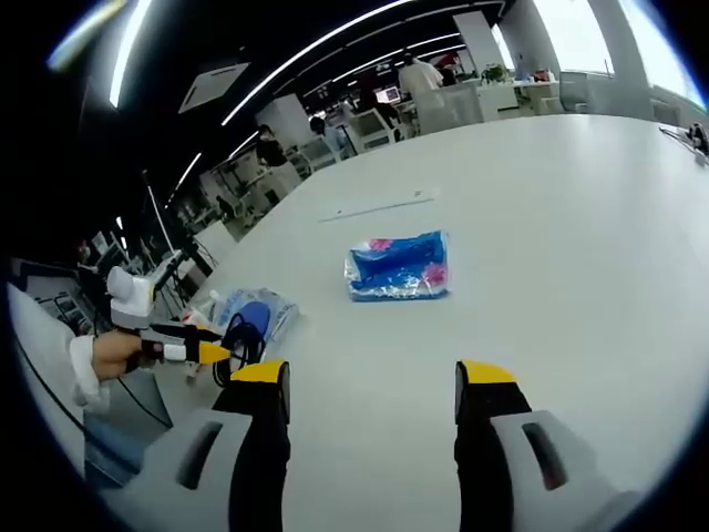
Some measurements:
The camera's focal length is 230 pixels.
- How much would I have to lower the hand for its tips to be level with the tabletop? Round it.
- About 8 centimetres.
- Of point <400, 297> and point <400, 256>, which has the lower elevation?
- Point <400, 297>.
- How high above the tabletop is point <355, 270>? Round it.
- About 2 centimetres.
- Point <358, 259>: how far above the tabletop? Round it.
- About 3 centimetres.
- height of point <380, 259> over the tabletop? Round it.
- About 3 centimetres.
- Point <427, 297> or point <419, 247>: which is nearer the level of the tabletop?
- Point <427, 297>.
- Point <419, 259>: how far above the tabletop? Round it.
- About 2 centimetres.
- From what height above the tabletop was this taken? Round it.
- About 20 centimetres.
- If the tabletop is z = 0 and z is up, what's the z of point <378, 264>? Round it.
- About 2 centimetres.
